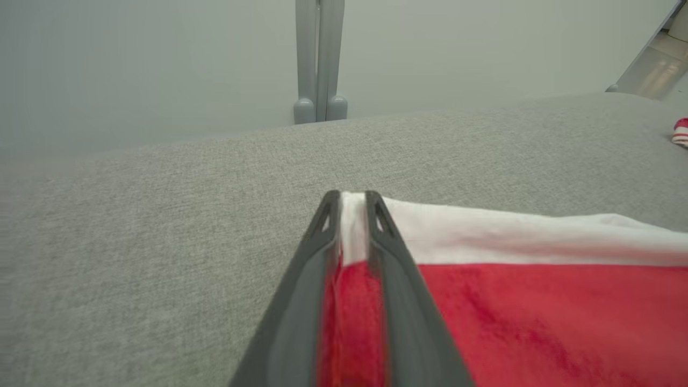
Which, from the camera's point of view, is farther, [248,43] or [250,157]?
[248,43]

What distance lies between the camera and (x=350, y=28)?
43.4cm

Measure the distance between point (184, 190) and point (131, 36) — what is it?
0.34 meters

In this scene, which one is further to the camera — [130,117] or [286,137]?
[130,117]

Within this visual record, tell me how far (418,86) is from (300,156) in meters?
0.47

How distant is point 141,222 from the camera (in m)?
0.13

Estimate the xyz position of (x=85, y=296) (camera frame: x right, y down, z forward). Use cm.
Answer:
(-10.4, 4.5, 9.9)

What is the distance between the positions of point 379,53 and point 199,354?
0.51 metres

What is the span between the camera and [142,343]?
0.296ft

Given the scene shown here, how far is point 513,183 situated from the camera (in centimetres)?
17.2

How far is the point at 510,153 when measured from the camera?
200 millimetres

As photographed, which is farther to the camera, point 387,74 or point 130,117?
point 387,74

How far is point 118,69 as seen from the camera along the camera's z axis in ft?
1.18

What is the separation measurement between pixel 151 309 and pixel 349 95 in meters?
0.49

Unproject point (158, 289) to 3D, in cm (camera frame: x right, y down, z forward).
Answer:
(-7.6, 4.3, 10.4)

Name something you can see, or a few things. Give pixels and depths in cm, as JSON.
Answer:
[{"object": "grey upright post", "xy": [307, 55], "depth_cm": 44.2}, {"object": "plain pale wall", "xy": [135, 64], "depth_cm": 36.4}]

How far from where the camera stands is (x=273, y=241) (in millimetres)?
126

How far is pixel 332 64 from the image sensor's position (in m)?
0.47
